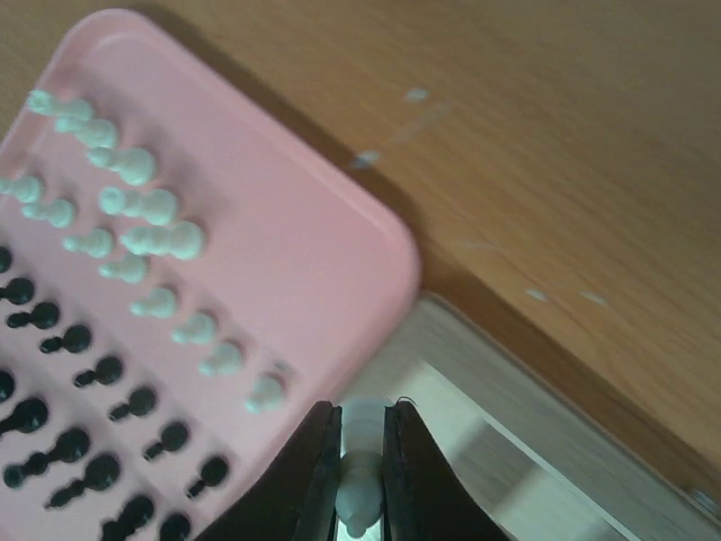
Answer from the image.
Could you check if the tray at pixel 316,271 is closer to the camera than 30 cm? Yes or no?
Yes.

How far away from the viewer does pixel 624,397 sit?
I'd estimate 19.3 cm.

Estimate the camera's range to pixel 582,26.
The camera is 18.9 cm from pixel 582,26.

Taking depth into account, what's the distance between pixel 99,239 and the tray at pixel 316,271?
About 11.7 cm, straight-line.

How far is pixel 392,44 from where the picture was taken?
20.5 cm from the camera.

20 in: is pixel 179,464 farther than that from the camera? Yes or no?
No.

